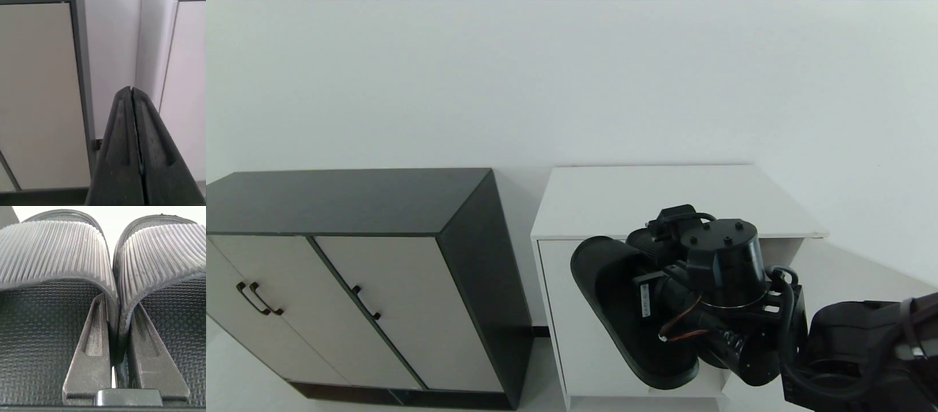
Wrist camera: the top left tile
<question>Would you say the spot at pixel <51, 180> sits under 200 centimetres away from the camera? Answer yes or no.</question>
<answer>yes</answer>
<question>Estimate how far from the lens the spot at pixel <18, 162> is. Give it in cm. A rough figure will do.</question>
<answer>72</answer>
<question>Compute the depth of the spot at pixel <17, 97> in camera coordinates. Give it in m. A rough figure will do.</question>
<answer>0.55</answer>
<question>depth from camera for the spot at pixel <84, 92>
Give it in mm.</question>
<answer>534</answer>
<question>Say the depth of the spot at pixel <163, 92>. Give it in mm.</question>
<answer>549</answer>
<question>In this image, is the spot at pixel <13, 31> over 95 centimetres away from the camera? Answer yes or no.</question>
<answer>no</answer>
